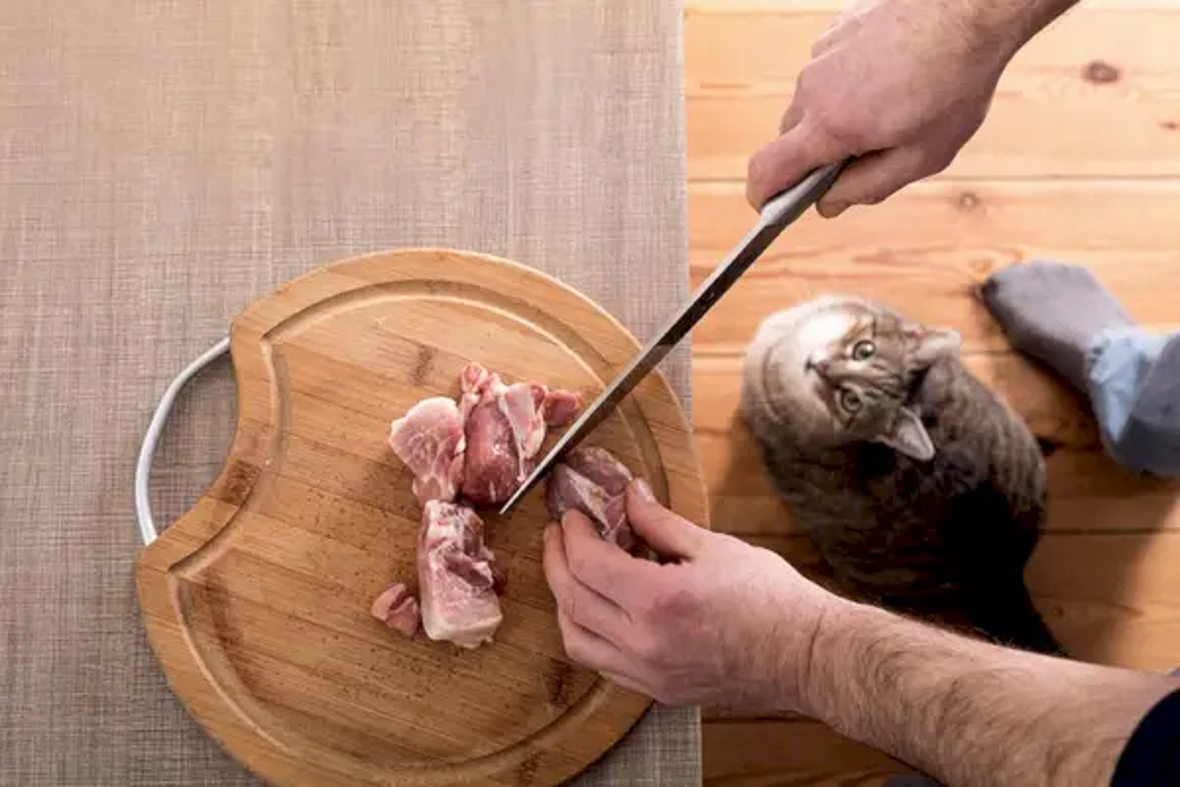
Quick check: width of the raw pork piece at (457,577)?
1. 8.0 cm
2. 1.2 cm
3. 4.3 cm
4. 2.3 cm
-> 3.
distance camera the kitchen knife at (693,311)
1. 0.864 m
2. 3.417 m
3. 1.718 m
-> 1.
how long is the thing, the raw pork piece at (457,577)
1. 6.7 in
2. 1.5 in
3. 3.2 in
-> 3.
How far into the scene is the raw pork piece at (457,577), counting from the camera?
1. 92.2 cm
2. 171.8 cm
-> 1.
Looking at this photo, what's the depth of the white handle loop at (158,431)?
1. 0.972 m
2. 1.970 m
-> 1.
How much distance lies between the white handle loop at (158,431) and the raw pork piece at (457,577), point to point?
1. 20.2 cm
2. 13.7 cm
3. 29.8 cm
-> 1.
